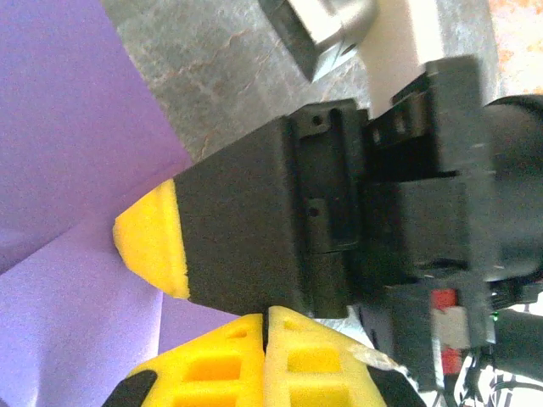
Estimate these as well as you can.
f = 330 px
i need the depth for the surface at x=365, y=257 Somewhere near 9.1 cm.
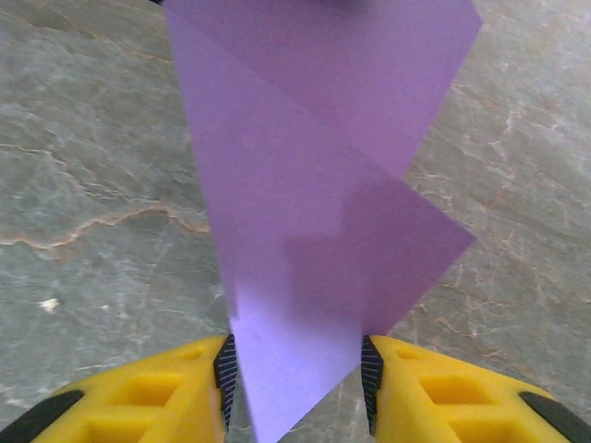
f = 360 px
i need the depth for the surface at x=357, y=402 Somewhere near 13.5 cm.
